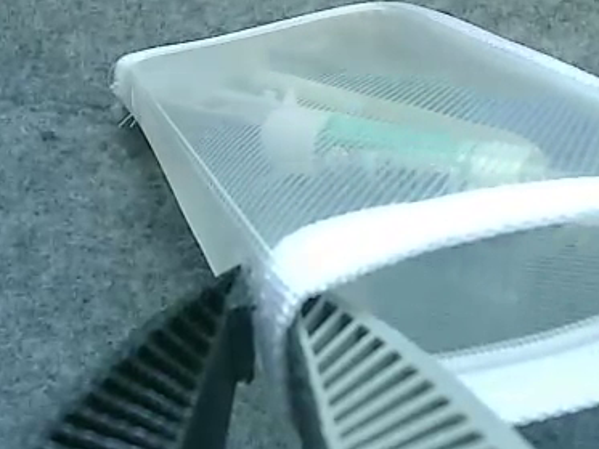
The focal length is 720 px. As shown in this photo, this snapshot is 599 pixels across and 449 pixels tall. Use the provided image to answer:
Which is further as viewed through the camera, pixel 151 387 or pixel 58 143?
pixel 58 143

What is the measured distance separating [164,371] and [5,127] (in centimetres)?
23.5

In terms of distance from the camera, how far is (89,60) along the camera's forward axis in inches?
12.13

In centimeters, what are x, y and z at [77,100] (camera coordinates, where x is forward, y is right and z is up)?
(30.6, -9.4, 5.3)

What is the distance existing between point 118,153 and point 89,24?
0.196 ft

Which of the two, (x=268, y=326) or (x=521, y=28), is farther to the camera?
(x=521, y=28)

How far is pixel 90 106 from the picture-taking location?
12.00 inches

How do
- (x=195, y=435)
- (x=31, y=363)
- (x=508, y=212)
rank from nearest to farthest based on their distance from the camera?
(x=195, y=435), (x=508, y=212), (x=31, y=363)

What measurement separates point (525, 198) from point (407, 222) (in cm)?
2.1

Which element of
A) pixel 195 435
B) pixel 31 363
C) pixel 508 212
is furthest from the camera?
pixel 31 363

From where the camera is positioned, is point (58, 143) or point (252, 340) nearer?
point (252, 340)

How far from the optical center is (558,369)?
125 mm

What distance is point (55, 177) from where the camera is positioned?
0.989 ft

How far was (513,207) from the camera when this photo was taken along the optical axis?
0.120 meters

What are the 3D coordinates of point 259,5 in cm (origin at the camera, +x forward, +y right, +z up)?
(30.8, -1.7, 9.5)

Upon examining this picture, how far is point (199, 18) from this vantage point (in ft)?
1.012

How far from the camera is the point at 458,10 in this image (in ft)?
0.984

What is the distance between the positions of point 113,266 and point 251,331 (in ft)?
0.607

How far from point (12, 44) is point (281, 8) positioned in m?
0.118

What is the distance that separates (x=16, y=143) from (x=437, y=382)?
0.838 feet

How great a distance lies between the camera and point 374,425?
9.1 centimetres

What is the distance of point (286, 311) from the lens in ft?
0.376

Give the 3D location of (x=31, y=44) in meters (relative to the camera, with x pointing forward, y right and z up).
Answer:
(0.310, -0.116, 0.078)
